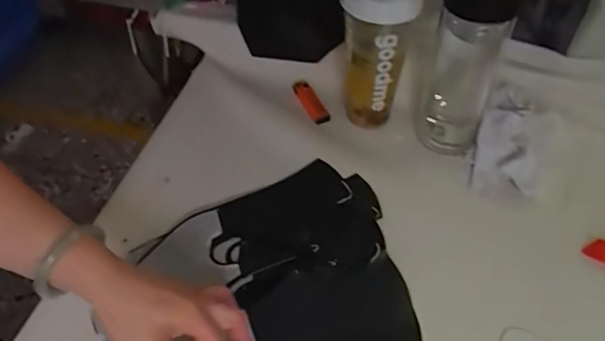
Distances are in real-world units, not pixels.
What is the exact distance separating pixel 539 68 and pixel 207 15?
47.6 centimetres

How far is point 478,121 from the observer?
626 mm

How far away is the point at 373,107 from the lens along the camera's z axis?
624 mm

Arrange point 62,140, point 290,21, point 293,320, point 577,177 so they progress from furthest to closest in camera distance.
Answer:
point 62,140 → point 290,21 → point 577,177 → point 293,320

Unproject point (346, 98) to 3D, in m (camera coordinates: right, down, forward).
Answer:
(0.058, -0.095, 0.659)

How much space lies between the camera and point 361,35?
0.56 meters

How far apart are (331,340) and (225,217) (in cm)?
18.2

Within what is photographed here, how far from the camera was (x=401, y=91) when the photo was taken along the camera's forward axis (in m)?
0.66

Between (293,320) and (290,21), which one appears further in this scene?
(290,21)

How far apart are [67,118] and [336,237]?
142.0cm

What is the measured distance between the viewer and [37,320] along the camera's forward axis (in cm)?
45.5

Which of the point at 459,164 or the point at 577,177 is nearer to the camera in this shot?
the point at 577,177

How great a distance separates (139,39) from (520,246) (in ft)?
2.09

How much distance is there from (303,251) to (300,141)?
0.588 ft

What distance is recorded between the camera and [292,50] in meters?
0.71

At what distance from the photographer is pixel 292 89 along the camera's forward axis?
705mm

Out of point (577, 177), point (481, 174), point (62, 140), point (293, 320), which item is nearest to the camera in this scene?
point (293, 320)

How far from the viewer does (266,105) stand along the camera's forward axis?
2.292ft

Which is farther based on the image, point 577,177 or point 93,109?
point 93,109

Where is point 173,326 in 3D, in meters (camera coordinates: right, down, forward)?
(-0.105, 0.127, 0.407)

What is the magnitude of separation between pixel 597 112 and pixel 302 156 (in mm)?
362

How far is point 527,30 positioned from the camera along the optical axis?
63.2 centimetres

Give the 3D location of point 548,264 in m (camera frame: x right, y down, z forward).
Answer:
(0.257, 0.098, 0.523)
